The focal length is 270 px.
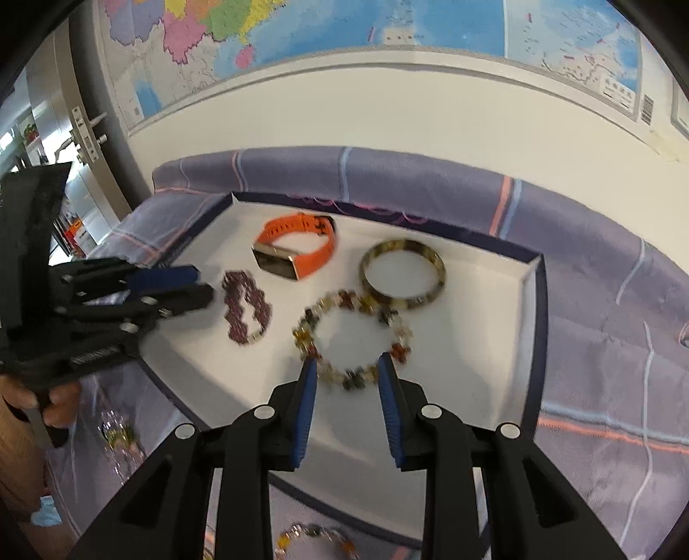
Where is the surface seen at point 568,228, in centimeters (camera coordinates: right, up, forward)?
(20.4, 6.3, 17.1)

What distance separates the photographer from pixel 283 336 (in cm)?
16.9

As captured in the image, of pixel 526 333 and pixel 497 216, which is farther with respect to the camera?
pixel 497 216

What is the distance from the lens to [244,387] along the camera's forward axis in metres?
0.150

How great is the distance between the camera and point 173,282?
0.167 m

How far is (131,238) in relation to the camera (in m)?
0.288

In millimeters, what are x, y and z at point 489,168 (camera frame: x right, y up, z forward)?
(135, 122, 200)

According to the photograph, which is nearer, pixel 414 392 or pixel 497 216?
pixel 414 392

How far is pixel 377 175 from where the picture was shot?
0.241m

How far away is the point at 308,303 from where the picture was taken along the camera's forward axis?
18.2 cm

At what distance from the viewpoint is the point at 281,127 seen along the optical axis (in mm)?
268

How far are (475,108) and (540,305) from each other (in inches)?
6.80

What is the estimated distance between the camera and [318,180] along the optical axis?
0.908 ft

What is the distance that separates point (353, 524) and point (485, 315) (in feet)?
0.472

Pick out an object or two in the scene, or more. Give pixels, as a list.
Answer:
- beaded flower bracelet (352,336)

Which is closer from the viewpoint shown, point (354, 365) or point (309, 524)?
point (309, 524)

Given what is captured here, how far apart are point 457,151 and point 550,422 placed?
0.233m

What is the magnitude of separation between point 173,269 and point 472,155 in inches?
10.74
